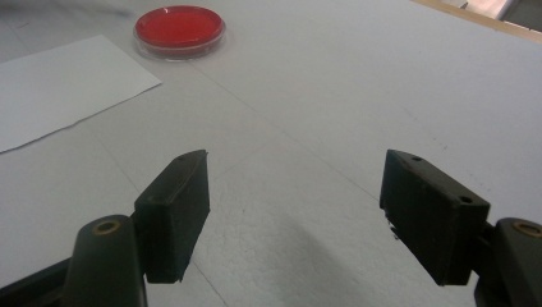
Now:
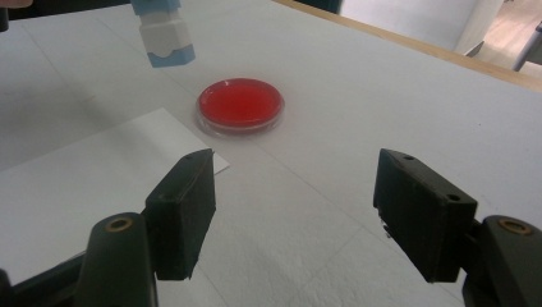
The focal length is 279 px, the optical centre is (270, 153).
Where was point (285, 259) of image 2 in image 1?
hidden
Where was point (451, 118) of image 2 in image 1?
[394, 44]
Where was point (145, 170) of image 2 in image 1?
[75, 88]
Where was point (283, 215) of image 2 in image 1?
[208, 123]
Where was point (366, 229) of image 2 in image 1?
[287, 133]
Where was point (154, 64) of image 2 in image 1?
out of view
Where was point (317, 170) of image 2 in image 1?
[250, 87]
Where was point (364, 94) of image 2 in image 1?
[312, 23]
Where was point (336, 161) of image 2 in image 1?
[270, 79]
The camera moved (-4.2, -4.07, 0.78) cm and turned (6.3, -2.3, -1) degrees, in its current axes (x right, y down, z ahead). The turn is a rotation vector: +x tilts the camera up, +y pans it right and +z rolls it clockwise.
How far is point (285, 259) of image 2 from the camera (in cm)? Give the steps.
Match in image 1: hidden, so can't triangulate
Estimated depth ≈ 15.9 cm
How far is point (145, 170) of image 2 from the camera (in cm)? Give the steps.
Match in image 1: (75, 88)
Lens distortion: small
Without the rotation = (75, 88) rotated by (-6.3, 2.3, 1) degrees = (96, 118)
Disparity in y = 118 − 170 = -52 px
Pixels from centre = 118 − 153 = -35 px
Depth = (focal length × move down − pixels from centre × move ahead) / disparity = (279 × (-4.07) − (-35) × 0.78) / (-52) = (-1135.53 − (-27.3)) / (-52) = -1108.23 / (-52) = 21.3 cm
